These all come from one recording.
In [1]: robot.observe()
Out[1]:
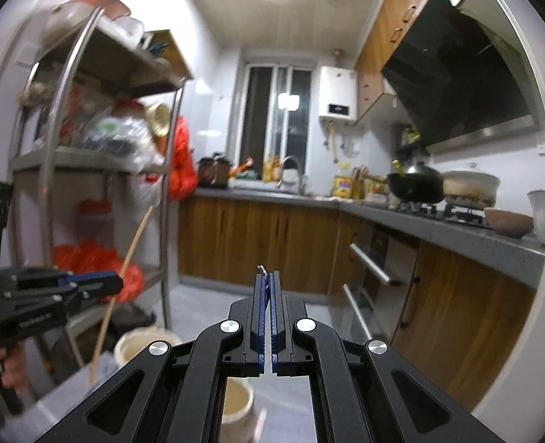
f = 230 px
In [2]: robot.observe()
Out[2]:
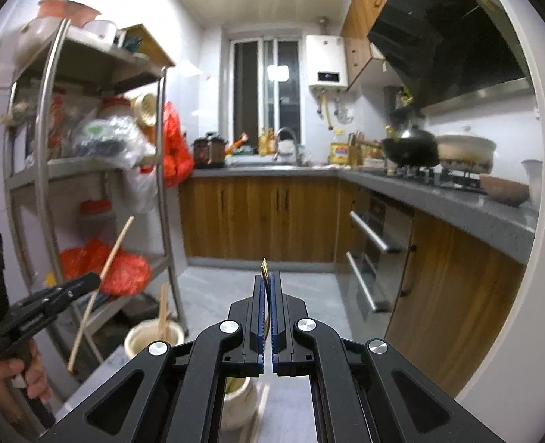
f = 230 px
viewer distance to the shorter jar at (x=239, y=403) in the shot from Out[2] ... 0.21 m
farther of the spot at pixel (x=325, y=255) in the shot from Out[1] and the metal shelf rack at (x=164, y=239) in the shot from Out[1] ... the spot at pixel (x=325, y=255) in the shot from Out[1]
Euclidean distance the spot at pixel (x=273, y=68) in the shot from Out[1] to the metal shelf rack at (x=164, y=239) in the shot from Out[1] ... 2.18 m
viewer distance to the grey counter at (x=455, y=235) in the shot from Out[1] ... 0.32 m
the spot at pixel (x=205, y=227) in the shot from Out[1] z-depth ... 1.66 m
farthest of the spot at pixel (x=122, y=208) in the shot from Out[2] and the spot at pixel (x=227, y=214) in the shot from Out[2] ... the spot at pixel (x=227, y=214) in the shot from Out[2]
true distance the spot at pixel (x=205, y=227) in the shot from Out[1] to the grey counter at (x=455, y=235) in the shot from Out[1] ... 1.58 m
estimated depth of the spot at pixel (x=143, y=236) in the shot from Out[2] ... 1.22 m
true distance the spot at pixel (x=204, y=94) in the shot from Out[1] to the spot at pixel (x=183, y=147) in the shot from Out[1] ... 0.81 m
